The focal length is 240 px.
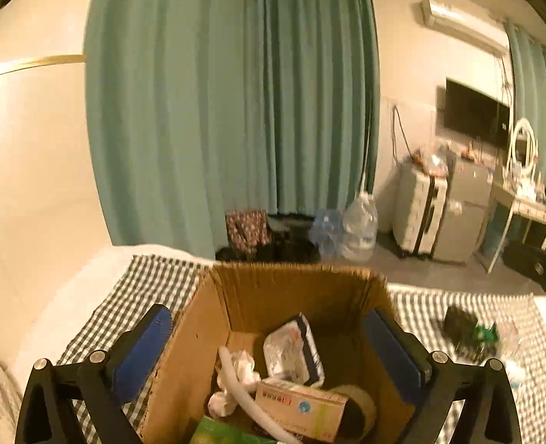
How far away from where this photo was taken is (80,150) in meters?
0.406

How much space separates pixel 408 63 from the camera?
4.300ft

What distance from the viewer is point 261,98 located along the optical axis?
1692 mm

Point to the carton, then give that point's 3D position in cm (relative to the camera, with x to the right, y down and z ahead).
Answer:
(300,406), at (2.9, 18.9, 18.7)

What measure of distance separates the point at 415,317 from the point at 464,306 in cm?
13.9

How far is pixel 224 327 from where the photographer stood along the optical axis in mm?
322

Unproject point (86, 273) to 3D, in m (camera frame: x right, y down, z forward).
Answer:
(-0.453, 0.114, 0.432)

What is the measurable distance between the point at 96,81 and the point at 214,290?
714 millimetres

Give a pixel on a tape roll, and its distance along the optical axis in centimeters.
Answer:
[357, 414], 17.1 centimeters

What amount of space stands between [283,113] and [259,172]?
0.536 metres

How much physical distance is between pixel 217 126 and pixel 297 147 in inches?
34.68

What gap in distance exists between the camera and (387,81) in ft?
4.728

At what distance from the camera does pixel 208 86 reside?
1016 millimetres

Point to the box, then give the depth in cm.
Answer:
(200,360), 23.3 cm

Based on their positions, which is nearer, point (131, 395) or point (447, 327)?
point (131, 395)

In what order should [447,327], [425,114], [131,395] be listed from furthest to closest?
[425,114], [447,327], [131,395]

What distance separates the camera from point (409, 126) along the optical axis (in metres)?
1.523

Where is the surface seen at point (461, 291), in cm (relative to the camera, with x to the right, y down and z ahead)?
(130.1, 44.3, 118.7)

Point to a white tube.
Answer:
(253, 406)

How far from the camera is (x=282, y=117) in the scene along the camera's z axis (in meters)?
1.802

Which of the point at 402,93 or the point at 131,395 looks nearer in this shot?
the point at 131,395

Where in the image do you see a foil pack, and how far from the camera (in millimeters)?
(288,348), 277 millimeters
